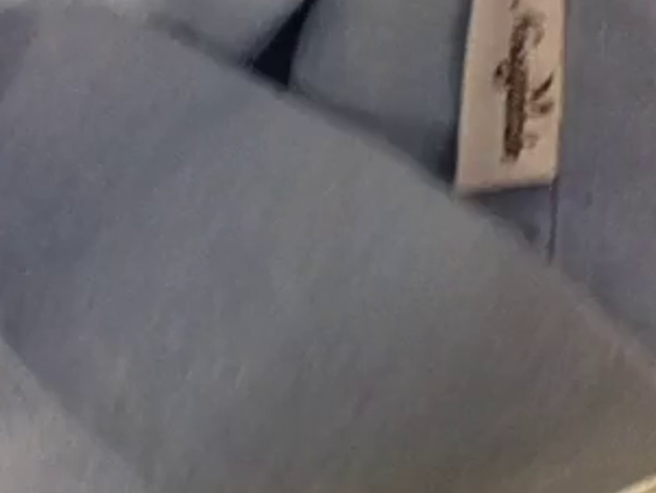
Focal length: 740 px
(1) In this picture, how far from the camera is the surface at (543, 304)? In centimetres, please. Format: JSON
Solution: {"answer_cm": 9.8}
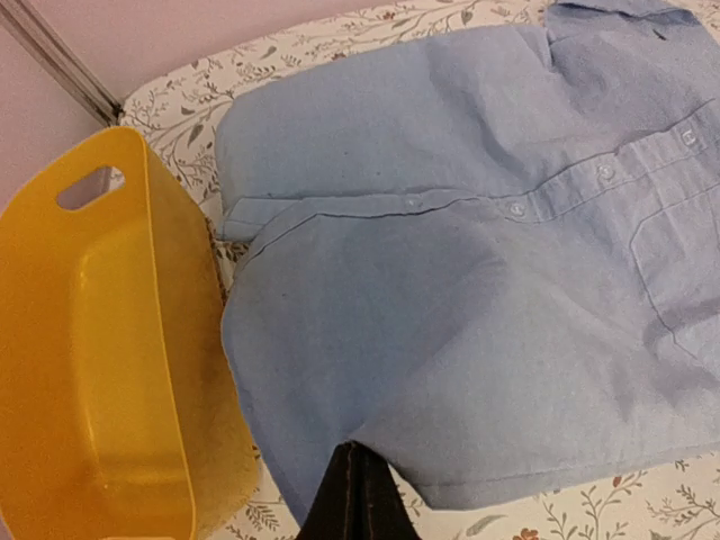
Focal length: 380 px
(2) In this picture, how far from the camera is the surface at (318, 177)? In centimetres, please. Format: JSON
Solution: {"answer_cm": 28.2}
